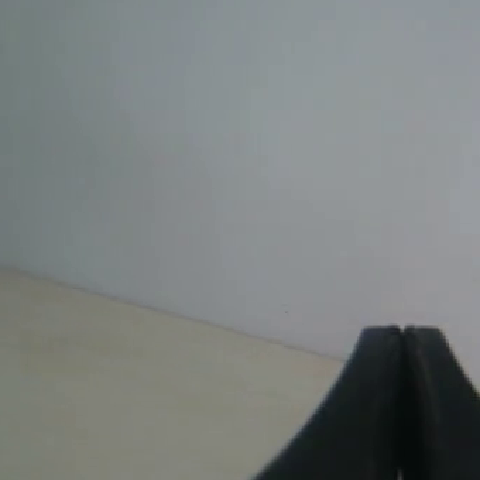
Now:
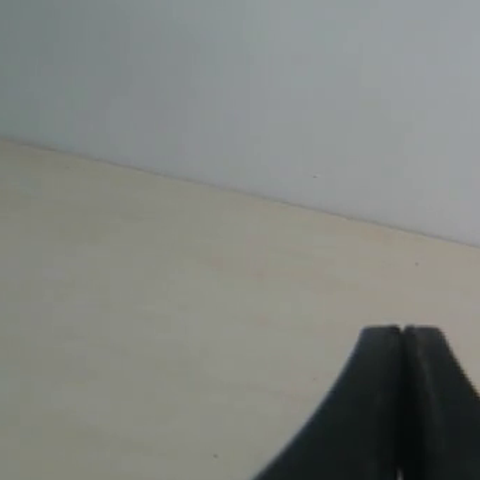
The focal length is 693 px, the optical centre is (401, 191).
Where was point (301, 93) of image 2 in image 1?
[283, 228]
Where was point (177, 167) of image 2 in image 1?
[153, 294]
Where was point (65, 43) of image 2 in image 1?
[58, 170]
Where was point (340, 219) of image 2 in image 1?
[312, 354]
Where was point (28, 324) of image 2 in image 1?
out of view
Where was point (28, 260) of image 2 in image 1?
out of view
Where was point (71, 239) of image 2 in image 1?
[38, 367]
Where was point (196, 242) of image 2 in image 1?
[165, 374]
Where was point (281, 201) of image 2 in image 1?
[254, 332]
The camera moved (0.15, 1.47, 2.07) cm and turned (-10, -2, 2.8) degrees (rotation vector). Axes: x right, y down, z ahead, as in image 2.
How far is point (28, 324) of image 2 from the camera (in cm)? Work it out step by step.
In image 1: out of view, so can't triangulate
Depth by eye ≈ 44.7 cm
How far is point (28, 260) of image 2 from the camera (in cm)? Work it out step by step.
In image 1: out of view, so can't triangulate
Depth by eye ≈ 50.9 cm
